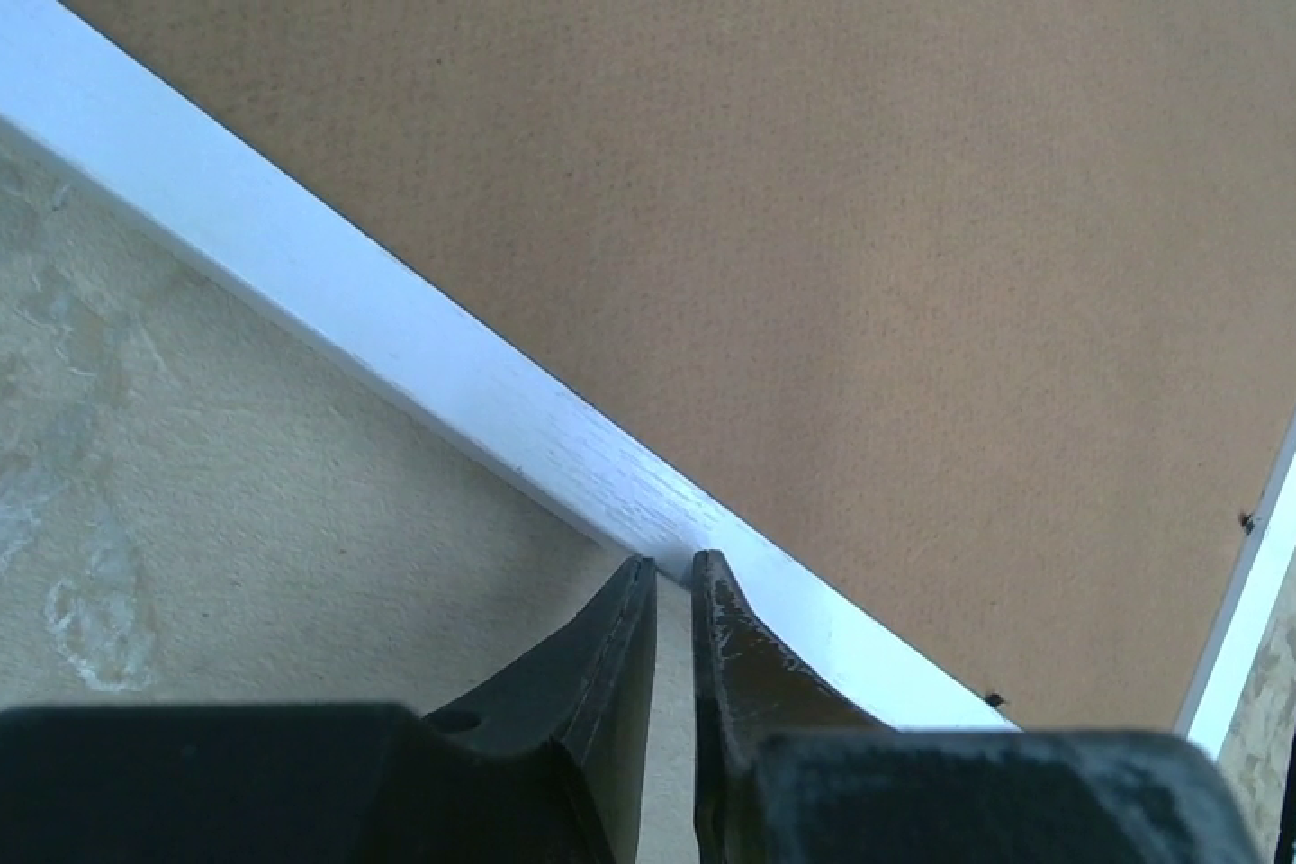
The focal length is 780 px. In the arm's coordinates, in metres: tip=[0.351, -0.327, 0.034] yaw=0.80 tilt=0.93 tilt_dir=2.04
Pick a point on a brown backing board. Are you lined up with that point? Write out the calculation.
Brown backing board: pixel (918, 247)
Going straight down, the gripper lands at: (644, 559)
Offset right in the image ≈ 0.073 m
Offset up in the image ≈ 0.076 m
Image right, in the arm's axes = (cos(yaw), sin(yaw)) = (cos(0.80), sin(0.80)) = (0.697, 0.717)
Image up, in the arm's axes = (-sin(yaw), cos(yaw)) = (-0.717, 0.697)
Move = offset right × image right + offset up × image up = 0.073 × (0.697, 0.717) + 0.076 × (-0.717, 0.697) = (-0.004, 0.105) m
Target = tip + move = (0.351, -0.327) + (-0.004, 0.105) = (0.347, -0.222) m
Length of the move = √((-0.004)² + 0.105²) = 0.105 m
Lined up (within 0.02 m)? 0.105 ≥ 0.02, so no
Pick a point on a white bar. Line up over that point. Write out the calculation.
White bar: pixel (33, 67)
Going straight down, the gripper lands at: (644, 559)
Offset right in the image ≈ -0.103 m
Offset up in the image ≈ 0.080 m
Image right, in the arm's axes = (cos(yaw), sin(yaw)) = (cos(0.80), sin(0.80)) = (0.697, 0.717)
Image up, in the arm's axes = (-sin(yaw), cos(yaw)) = (-0.717, 0.697)
Move = offset right × image right + offset up × image up = -0.103 × (0.697, 0.717) + 0.080 × (-0.717, 0.697) = (-0.129, -0.018) m
Target = tip + move = (0.351, -0.327) + (-0.129, -0.018) = (0.222, -0.345) m
Length of the move = √((-0.129)² + (-0.018)²) = 0.130 m
Lined up to begin with (within 0.02 m)? 0.130 ≥ 0.02, so no
